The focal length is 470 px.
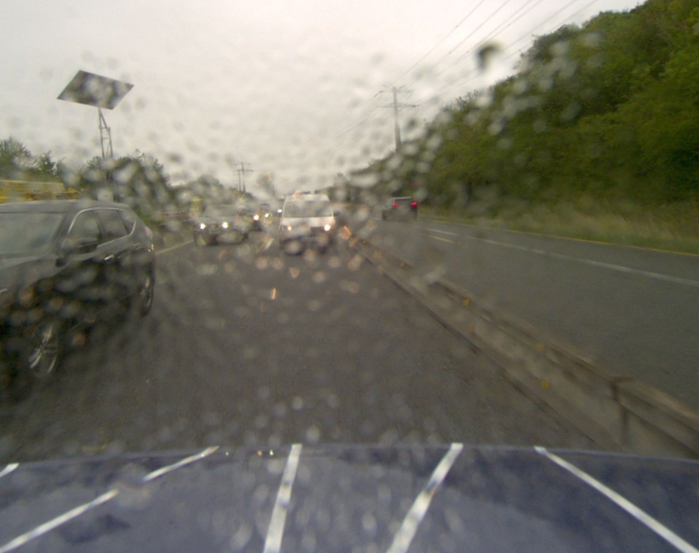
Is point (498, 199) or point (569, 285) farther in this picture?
point (498, 199)

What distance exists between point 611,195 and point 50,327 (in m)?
21.4

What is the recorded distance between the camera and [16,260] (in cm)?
528

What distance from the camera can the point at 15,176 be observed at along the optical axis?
46.0 metres

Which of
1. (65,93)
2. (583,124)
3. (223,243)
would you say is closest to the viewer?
(65,93)

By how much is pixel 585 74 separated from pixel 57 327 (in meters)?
26.8

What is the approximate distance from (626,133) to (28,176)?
5634 centimetres

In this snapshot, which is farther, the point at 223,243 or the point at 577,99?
the point at 577,99

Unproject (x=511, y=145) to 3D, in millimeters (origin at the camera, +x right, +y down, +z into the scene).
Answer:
(9126, -7664, 27634)

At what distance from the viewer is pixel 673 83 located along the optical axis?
58.6ft

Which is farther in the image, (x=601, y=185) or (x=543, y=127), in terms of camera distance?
(x=543, y=127)

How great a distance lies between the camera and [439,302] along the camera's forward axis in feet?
19.5

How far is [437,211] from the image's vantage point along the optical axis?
39.2 metres

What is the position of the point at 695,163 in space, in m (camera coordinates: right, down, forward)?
(10.85, -3.70, 16.04)

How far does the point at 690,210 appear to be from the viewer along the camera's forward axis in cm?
1589

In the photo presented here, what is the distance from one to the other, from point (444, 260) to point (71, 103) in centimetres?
1447

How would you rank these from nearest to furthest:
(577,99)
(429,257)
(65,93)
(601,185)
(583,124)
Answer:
(429,257), (65,93), (601,185), (583,124), (577,99)

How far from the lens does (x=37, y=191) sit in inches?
611

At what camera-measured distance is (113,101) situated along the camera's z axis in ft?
57.2

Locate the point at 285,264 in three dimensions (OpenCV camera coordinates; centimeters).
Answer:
(-178, -36, 1252)

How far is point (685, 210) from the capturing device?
16046 mm

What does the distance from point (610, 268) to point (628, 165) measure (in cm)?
991

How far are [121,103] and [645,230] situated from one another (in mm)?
19627
